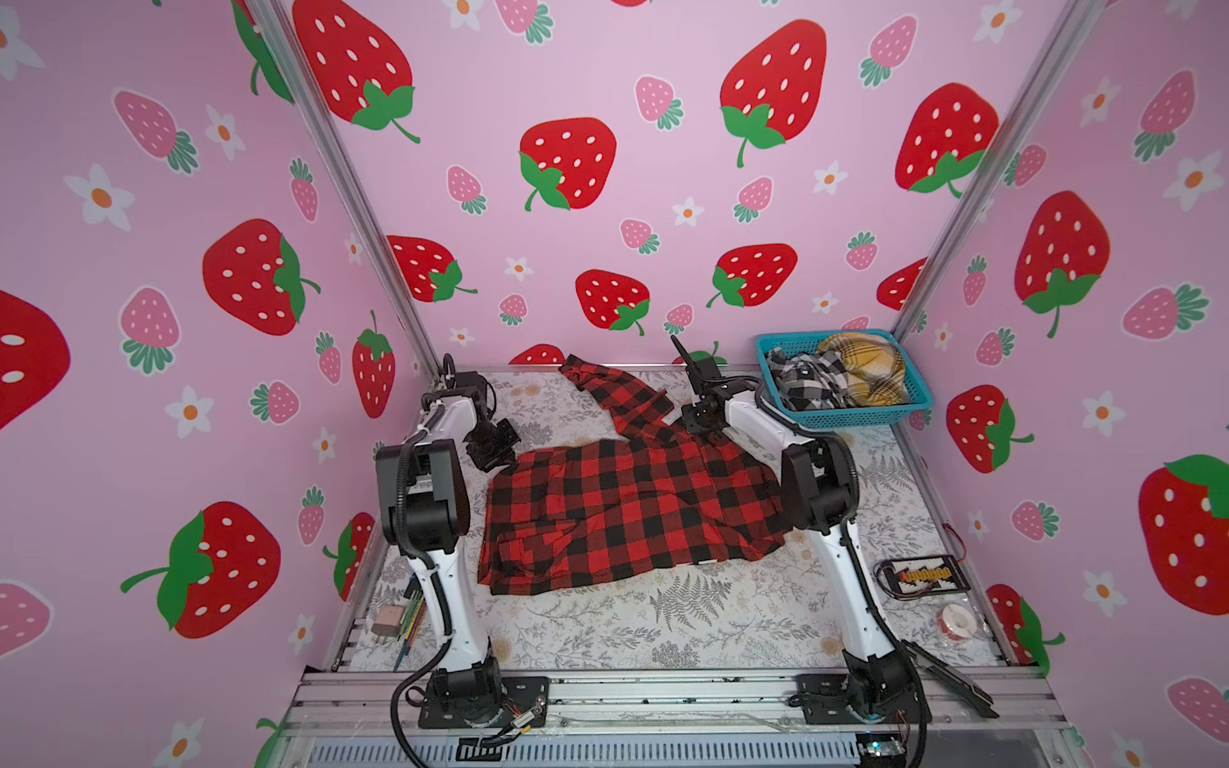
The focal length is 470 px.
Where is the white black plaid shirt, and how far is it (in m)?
(811, 381), 1.063 m
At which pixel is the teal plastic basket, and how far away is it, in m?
(833, 376), 1.102 m
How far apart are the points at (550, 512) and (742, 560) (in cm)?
39.1
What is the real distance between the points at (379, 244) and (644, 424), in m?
0.682
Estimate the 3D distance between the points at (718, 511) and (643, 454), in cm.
20.3
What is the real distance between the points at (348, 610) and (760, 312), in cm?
108.6
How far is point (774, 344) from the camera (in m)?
1.172
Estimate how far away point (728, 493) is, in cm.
99.0
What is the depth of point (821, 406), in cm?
105.4
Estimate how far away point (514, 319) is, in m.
1.155
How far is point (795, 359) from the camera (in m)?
1.160
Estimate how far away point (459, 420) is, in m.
0.714
